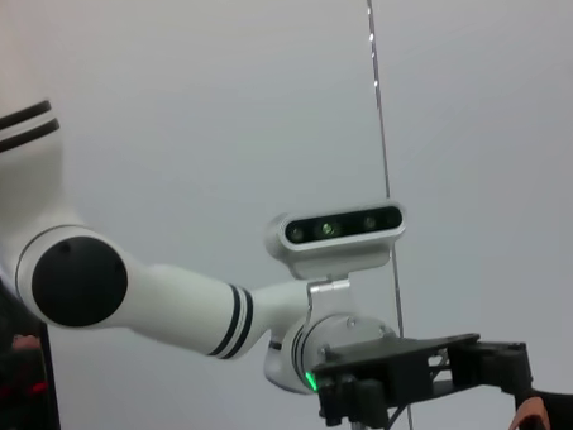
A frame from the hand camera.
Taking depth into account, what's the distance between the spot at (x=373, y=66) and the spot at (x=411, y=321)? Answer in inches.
approx 11.6 inches
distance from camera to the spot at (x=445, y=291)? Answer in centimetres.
Close to 87.5 centimetres.
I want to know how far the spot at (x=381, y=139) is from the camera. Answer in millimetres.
868 millimetres.
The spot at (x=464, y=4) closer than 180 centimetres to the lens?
yes
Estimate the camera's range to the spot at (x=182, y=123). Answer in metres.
Looks like 0.867 metres.
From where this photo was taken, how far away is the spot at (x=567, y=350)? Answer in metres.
The camera is 0.878 metres from the spot at (x=567, y=350).
